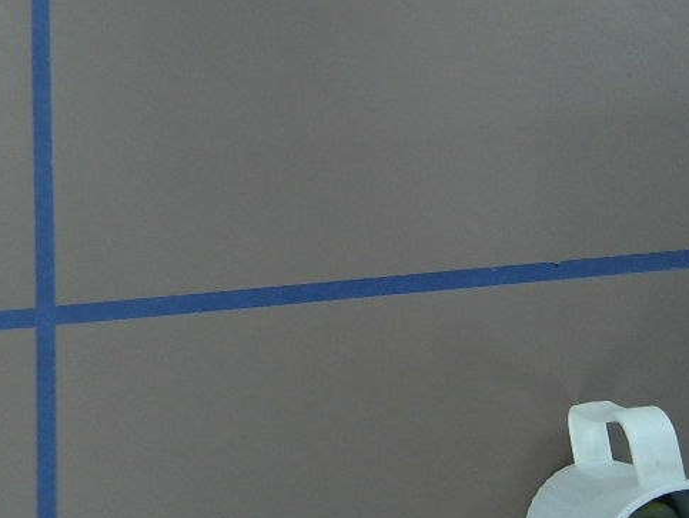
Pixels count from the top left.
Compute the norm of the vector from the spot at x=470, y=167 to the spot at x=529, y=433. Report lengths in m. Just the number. 0.143
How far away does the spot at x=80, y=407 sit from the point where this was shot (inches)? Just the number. 13.3
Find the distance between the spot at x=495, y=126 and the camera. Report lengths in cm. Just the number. 36.3
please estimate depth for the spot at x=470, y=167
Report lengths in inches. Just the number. 14.1
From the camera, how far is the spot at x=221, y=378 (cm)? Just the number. 34.1
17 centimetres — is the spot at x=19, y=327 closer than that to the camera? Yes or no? No
